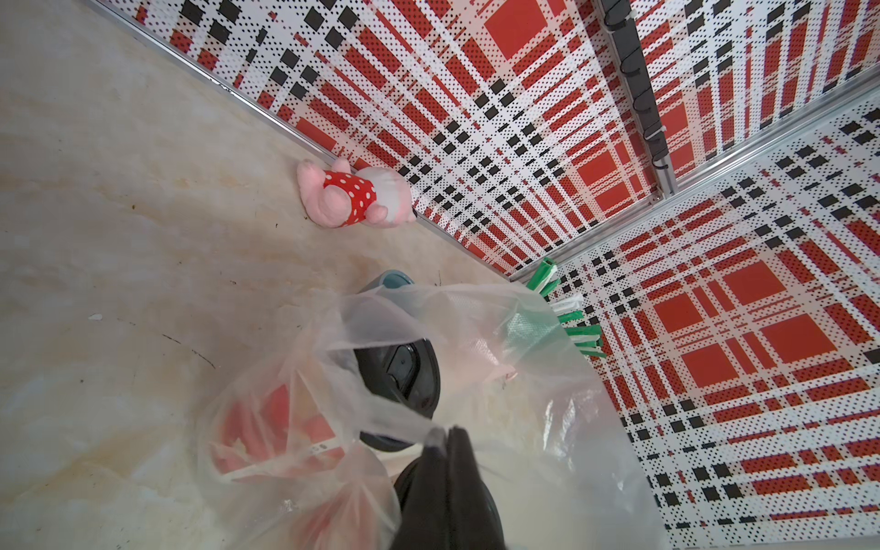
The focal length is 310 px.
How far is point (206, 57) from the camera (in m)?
0.432
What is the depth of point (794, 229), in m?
0.606
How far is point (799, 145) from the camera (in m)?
0.641
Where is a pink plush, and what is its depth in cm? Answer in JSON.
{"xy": [343, 197], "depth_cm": 38.6}
